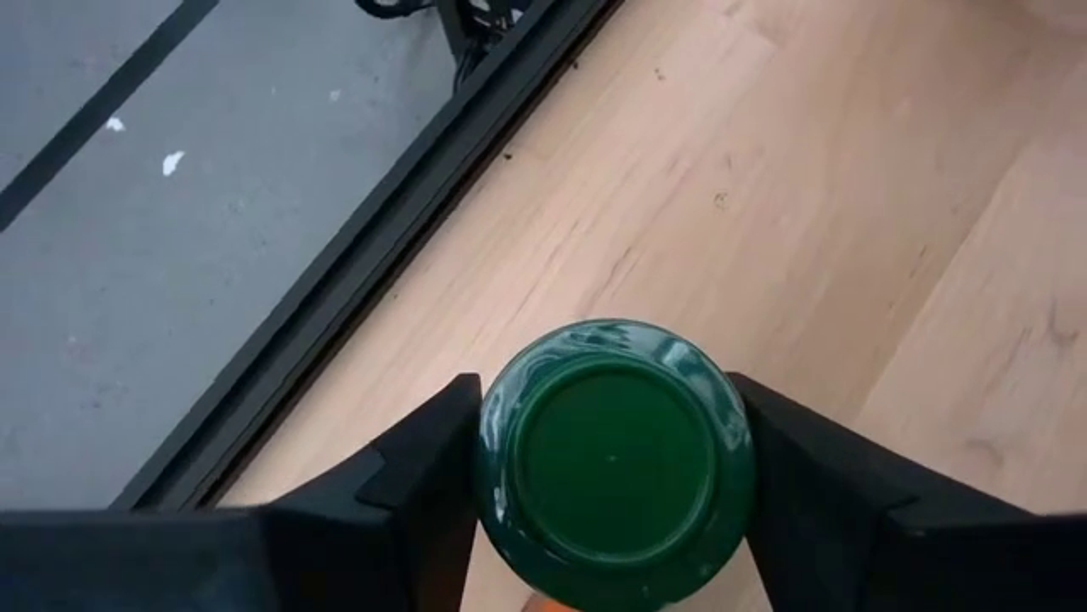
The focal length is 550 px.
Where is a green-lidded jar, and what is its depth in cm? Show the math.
Location: (617, 456)
Opposite edges: (476, 465), (753, 465)
Apparent span = 753 - 476 = 277 px
True span ≈ 4.2 cm
Depth = focal length * true span / apparent span = 550 * 4.2 / 277 = 8.3 cm
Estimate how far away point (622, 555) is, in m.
0.08
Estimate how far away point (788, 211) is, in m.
0.20
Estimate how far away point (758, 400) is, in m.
0.09
